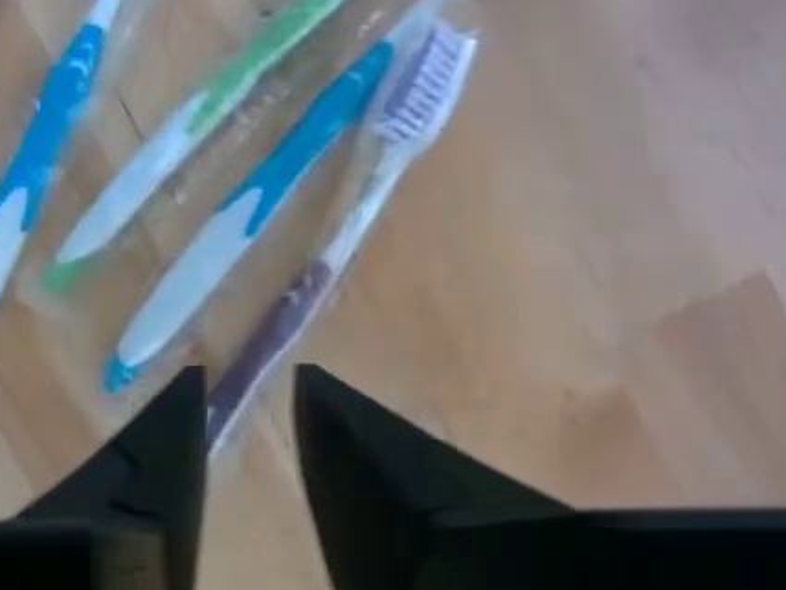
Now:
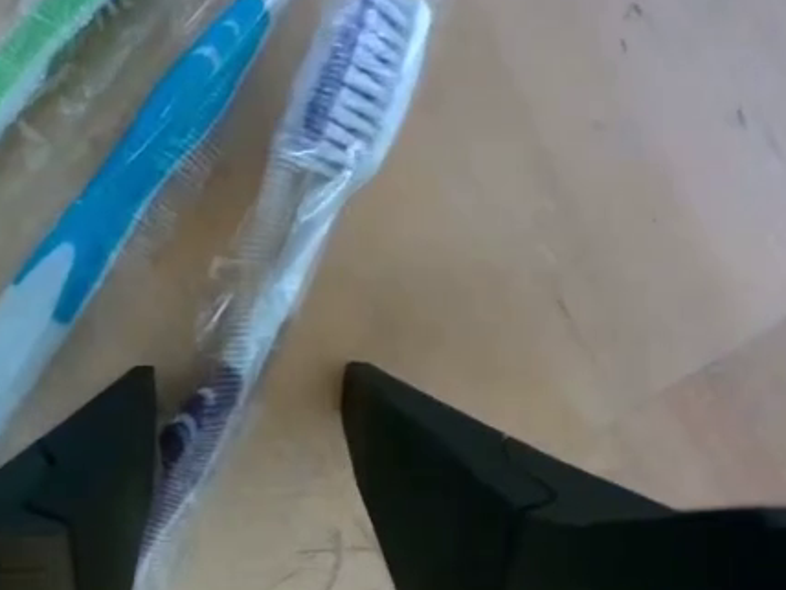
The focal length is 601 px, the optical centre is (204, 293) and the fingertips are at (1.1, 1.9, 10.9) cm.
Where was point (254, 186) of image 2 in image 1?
[352, 148]
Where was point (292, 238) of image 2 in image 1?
[373, 182]
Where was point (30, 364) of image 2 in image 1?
[222, 262]
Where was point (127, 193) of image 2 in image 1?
[298, 159]
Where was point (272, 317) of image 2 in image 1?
[356, 232]
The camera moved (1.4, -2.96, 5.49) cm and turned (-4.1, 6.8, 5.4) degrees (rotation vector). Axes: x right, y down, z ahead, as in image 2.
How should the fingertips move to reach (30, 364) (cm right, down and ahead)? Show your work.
In image 1: (222, 262)
Lens distortion: small
With the camera's turn undone = (222, 262) rotated by (4.1, -6.8, -5.4) degrees = (145, 220)
Parallax in y = 220 - 364 = -144 px
Pixels from centre = 220 - 293 = -73 px
Depth = (focal length · move down - pixels from centre · move ahead) / parallax = (601 · (-2.96) - (-73) · 5.49) / (-144) = (-1778.96 - (-400.77)) / (-144) = -1378.19 / (-144) = 9.6 cm
Right of the camera = (x - centre x) · depth / focal length = (30 - 204) · 9.6 / 601 = -2.8 cm
Down from the camera = (y - centre y) · depth / focal length = (364 - 293) · 9.6 / 601 = 1.1 cm
From the fingertips = (right, down, depth) - fingertips = (-2.8, 1.1, 9.6) - (1.1, 1.9, 10.9) = (-3.9, -0.8, -1.3) cm
Between the fingers? maybe
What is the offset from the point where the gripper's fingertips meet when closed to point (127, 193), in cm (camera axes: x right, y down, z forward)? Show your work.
In image 1: (298, 159)
Lens distortion: small
With the camera's turn undone = (298, 159) rotated by (4.1, -6.8, -5.4) degrees = (212, 110)
Parallax in x = 212 - 127 = 85 px
Pixels from centre = 212 - 204 = 8 px
Depth = (focal length · move right - pixels from centre · move ahead) / parallax = (601 · 1.4 - 8 · 5.49) / 85 = (841.4 - 43.92) / 85 = 797.48 / 85 = 9.4 cm
Right of the camera = (x - centre x) · depth / focal length = (127 - 204) · 9.4 / 601 = -1.2 cm
Down from the camera = (y - centre y) · depth / focal length = (193 - 293) · 9.4 / 601 = -1.6 cm
From the fingertips = (right, down, depth) - fingertips = (-1.2, -1.6, 9.4) - (1.1, 1.9, 10.9) = (-2.3, -3.5, -1.5) cm
Between the fingers? no
